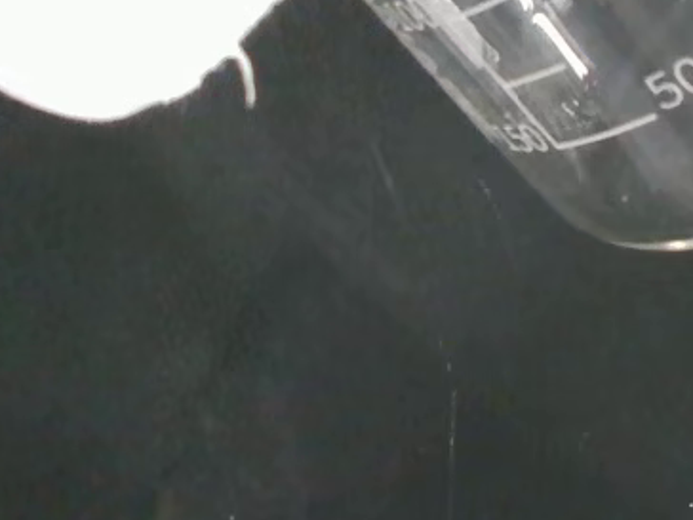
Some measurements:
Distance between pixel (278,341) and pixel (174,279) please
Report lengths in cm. Approximately 3.2 cm.
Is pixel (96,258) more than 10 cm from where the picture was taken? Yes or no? Yes
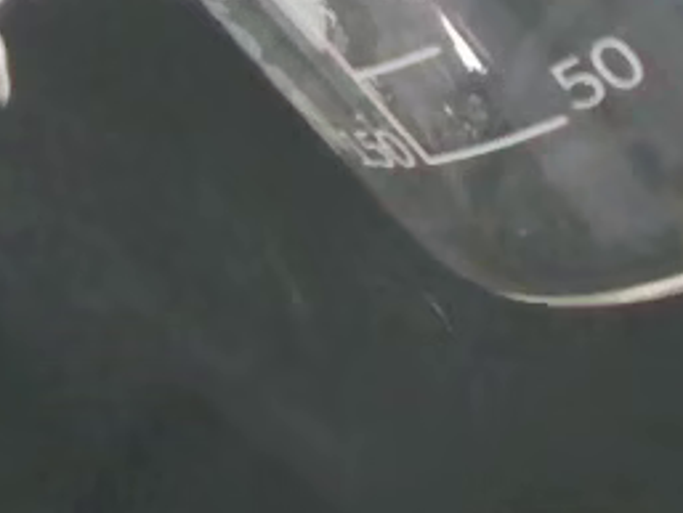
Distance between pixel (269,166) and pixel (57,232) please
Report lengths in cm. Approximately 4.7 cm.
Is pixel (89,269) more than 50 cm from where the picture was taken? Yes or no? No
